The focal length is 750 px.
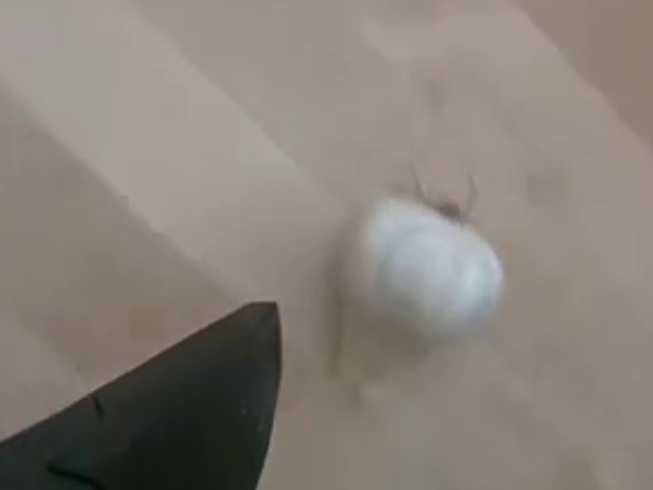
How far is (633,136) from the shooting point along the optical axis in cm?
25.9

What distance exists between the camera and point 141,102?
0.25 m

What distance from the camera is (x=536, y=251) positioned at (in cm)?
25.7

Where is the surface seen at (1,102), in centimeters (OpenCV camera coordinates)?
(-10.1, -4.5, 24.6)

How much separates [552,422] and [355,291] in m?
0.09

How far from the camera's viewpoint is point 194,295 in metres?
0.25

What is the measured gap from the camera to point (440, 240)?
0.21m

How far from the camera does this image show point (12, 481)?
62 millimetres

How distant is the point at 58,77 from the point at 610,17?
0.19 metres

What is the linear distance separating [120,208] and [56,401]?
2.48 inches

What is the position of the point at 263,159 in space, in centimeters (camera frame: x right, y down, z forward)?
(-2.0, -2.8, 25.1)

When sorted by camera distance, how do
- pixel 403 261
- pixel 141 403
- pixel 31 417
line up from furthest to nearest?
pixel 31 417 → pixel 403 261 → pixel 141 403

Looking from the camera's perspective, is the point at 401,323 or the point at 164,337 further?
the point at 164,337

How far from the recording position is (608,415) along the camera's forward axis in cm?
25.8

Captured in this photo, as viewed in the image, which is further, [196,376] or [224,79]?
[224,79]

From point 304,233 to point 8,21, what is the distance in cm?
11.5

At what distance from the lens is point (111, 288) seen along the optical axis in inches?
9.76

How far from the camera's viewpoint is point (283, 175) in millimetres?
251

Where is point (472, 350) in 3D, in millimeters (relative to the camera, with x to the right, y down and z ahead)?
(51, 36, 255)

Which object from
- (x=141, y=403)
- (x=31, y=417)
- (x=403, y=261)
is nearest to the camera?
(x=141, y=403)

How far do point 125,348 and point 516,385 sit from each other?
0.427 ft

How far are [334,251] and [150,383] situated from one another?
17.3 centimetres
